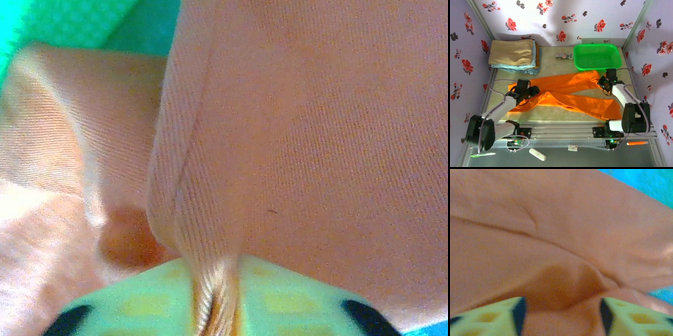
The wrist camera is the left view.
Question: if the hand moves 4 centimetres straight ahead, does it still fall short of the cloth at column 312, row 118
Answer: yep

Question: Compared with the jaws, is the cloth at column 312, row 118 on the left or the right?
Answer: Right, no doubt.

